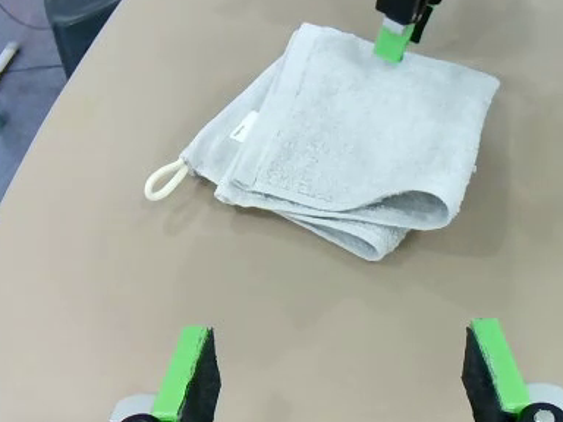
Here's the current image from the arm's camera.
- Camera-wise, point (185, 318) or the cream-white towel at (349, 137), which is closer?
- Point (185, 318)
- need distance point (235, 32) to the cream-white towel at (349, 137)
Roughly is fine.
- 17 cm
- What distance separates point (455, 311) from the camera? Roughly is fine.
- 32 cm
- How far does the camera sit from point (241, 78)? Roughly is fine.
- 44 cm
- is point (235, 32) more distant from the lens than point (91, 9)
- Nope
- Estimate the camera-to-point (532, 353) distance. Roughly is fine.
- 29 cm
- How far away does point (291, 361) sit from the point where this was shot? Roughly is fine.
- 31 cm
